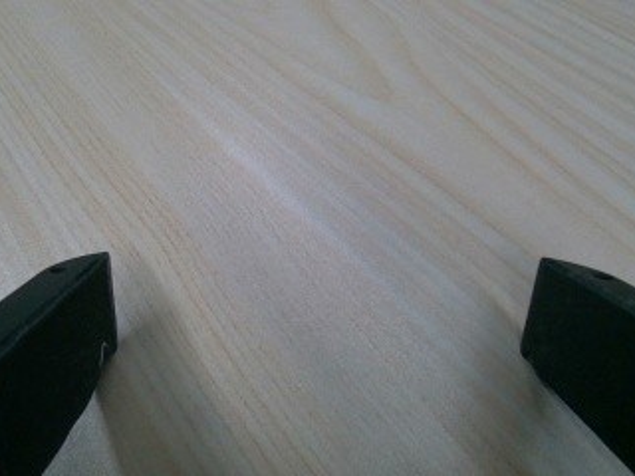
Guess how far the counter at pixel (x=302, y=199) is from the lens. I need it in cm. About 11.7 centimetres.
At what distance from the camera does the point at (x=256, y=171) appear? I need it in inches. The point at (x=256, y=171) sits about 4.7 inches away.
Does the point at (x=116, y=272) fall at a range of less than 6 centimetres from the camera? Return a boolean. false
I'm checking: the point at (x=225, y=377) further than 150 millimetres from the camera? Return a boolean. false
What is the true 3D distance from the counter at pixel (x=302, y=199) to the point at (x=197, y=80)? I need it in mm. Approximately 55 millimetres.
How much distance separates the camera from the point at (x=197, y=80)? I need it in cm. 13.4 centimetres, roughly.
